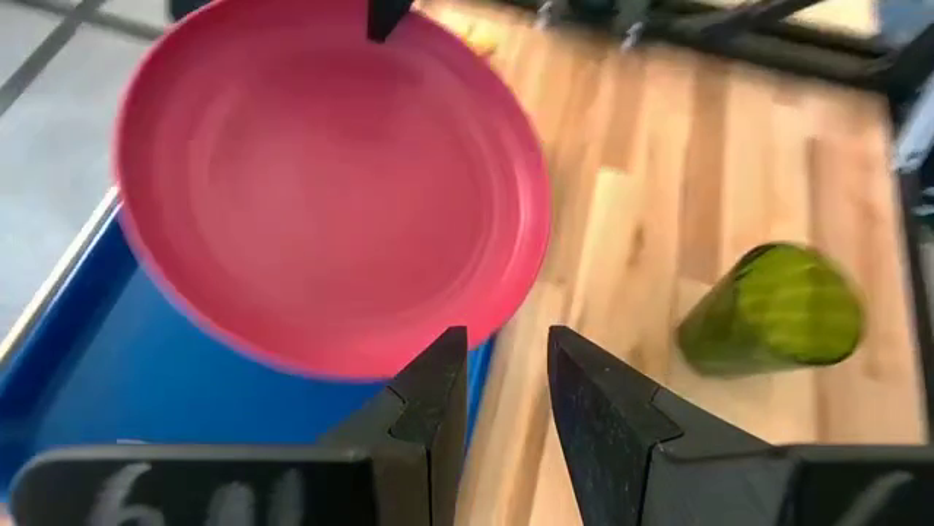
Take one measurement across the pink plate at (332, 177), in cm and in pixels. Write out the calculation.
True size ≈ 24.3 cm
Opposite edges: (121, 189), (547, 189)
Size in pixels = 547 - 121 = 426 px
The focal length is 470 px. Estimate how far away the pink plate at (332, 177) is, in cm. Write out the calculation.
Depth = focal length · true size / size in pixels = 470 · 24.3 / 426 = 26.8 cm
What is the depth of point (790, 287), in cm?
36.1
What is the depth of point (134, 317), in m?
0.402
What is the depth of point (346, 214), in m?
0.292
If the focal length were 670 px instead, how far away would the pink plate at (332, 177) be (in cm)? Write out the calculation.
Depth = focal length · true size / size in pixels = 670 · 24.3 / 426 = 38.2 cm
